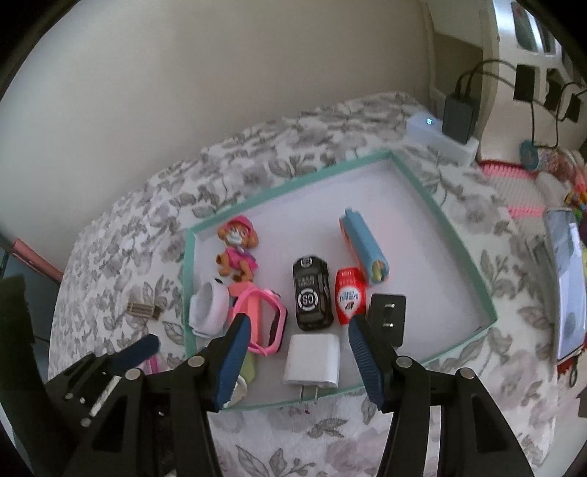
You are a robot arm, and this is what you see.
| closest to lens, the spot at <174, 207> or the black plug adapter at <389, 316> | the black plug adapter at <389, 316> |
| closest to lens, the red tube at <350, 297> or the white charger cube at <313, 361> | the white charger cube |
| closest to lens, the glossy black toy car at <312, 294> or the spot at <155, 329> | the glossy black toy car at <312, 294> |
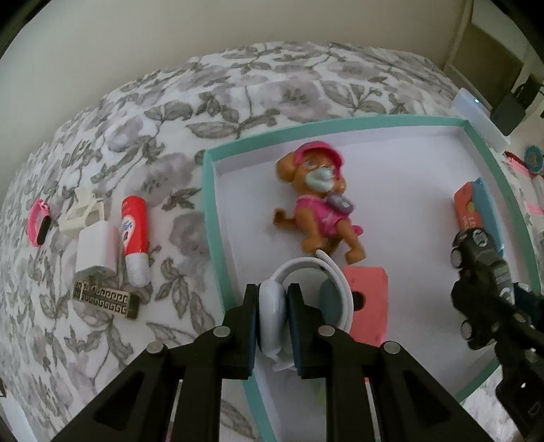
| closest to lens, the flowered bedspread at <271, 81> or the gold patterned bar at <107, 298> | the gold patterned bar |
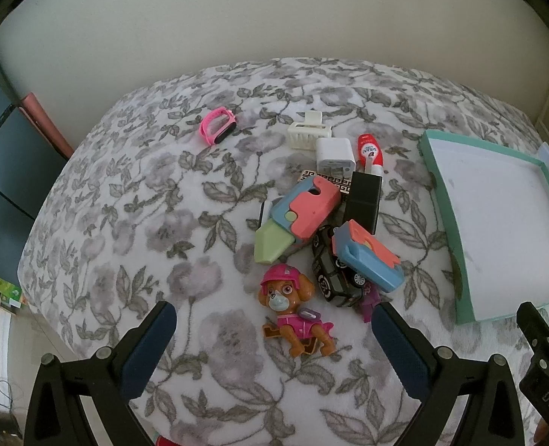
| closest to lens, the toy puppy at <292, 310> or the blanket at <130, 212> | the toy puppy |
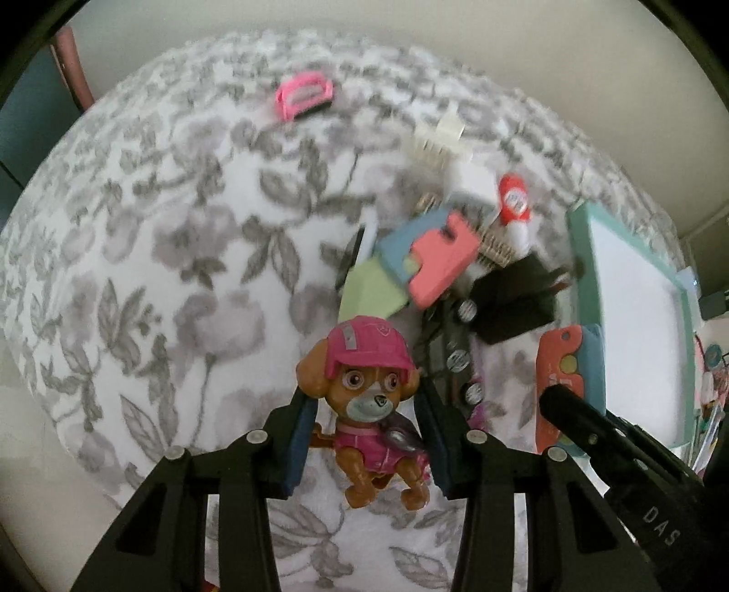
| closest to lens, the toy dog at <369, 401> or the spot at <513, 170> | the toy dog at <369, 401> |
